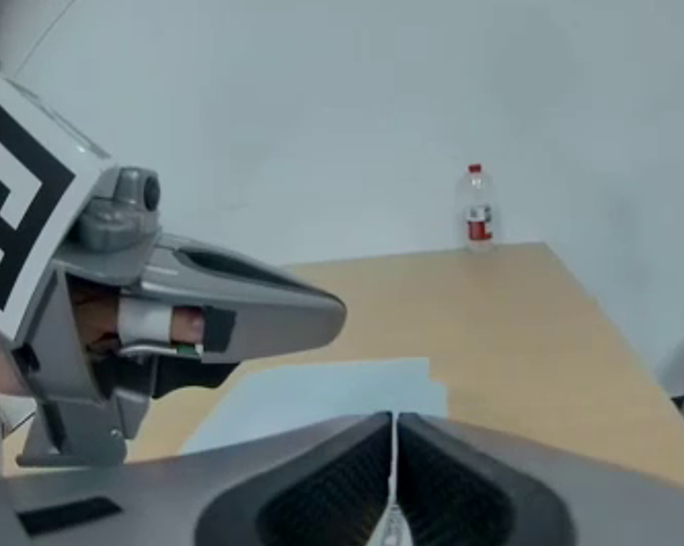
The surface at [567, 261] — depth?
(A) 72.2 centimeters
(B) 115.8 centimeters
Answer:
A
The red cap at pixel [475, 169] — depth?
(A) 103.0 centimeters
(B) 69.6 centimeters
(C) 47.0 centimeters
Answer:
B
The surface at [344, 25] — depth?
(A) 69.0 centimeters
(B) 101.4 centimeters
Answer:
A
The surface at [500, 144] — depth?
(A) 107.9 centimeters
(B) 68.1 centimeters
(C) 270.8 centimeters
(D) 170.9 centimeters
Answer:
B
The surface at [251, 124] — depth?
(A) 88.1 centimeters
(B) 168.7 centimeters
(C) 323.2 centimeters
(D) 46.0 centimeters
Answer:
A
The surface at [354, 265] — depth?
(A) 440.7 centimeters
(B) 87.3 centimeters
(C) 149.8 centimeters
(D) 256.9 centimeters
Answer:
B
